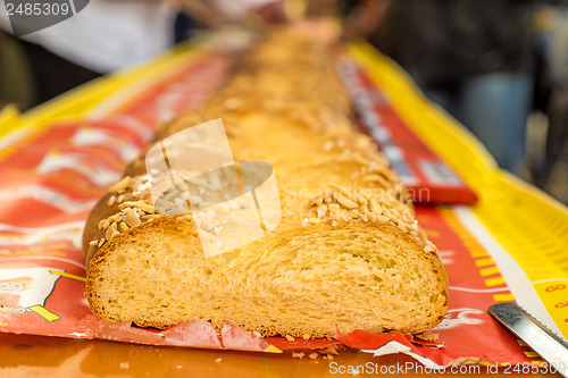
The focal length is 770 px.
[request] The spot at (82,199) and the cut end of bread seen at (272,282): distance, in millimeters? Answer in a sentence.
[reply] The 3D distance between the spot at (82,199) and the cut end of bread seen at (272,282) comes to 186mm.
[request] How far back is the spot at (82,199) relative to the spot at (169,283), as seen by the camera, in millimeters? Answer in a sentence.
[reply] The distance from the camera to the spot at (82,199) exceeds that to the spot at (169,283) by 135mm.
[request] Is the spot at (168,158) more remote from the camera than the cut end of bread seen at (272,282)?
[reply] yes
